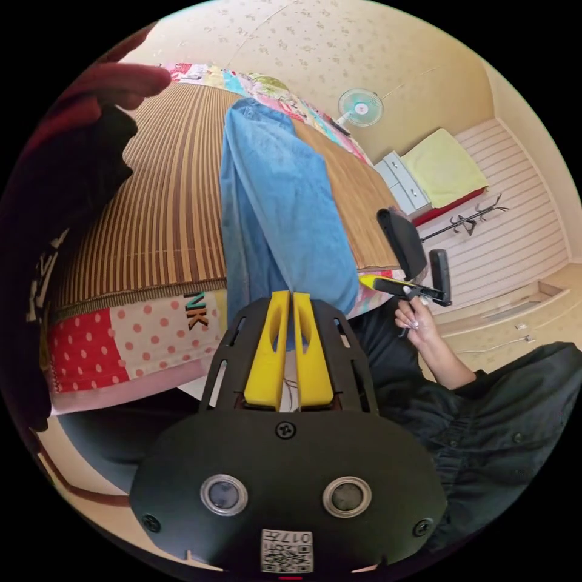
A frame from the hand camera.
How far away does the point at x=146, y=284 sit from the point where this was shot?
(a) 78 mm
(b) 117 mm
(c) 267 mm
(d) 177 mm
d
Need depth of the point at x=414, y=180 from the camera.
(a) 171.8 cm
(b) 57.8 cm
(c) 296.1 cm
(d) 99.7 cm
a
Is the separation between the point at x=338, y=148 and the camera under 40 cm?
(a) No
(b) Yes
a
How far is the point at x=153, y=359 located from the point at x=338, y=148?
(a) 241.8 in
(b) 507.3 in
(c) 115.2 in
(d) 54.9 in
d
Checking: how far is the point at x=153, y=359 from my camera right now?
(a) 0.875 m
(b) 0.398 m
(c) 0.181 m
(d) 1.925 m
c
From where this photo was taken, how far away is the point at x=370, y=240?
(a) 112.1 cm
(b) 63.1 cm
b
